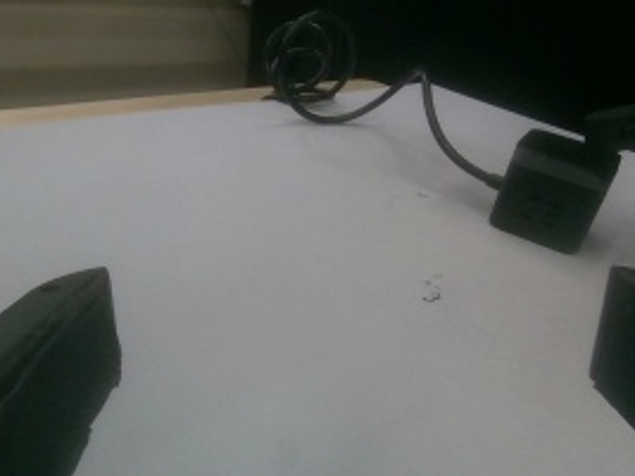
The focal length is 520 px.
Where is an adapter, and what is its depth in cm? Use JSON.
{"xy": [555, 189], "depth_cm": 31.3}
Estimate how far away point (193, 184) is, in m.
0.336
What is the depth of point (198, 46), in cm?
157.5
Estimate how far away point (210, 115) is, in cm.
45.1
